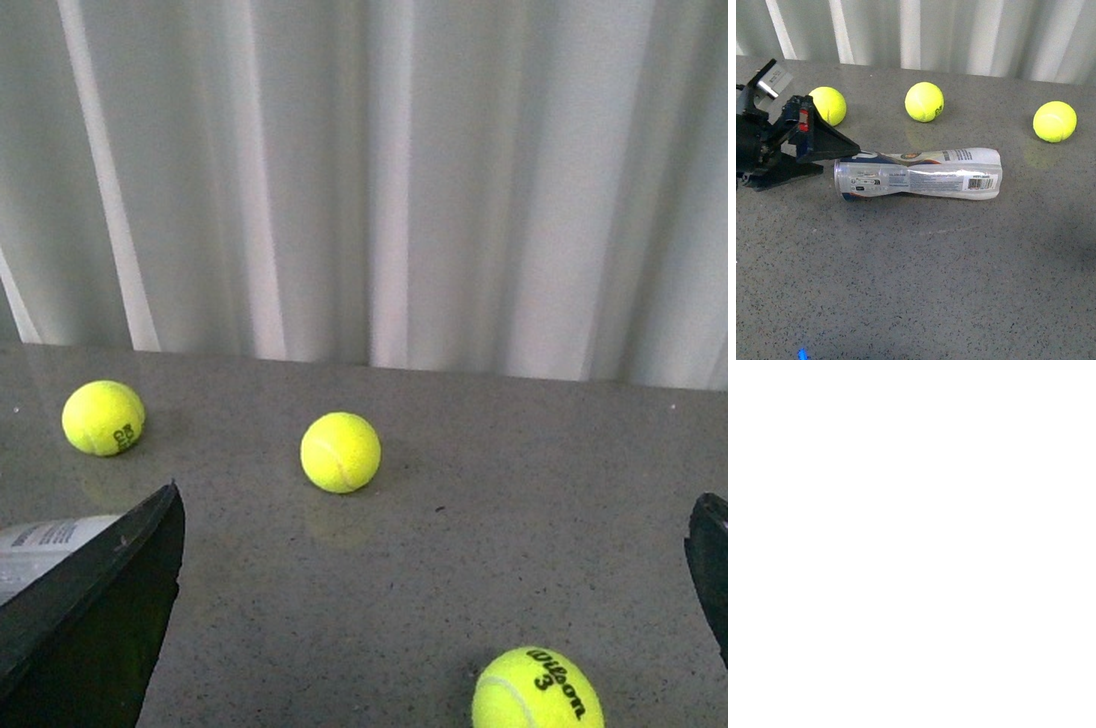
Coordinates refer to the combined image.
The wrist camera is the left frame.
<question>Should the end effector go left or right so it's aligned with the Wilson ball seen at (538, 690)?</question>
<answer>right</answer>
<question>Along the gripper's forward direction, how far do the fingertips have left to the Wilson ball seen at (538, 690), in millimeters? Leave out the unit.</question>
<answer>109</answer>
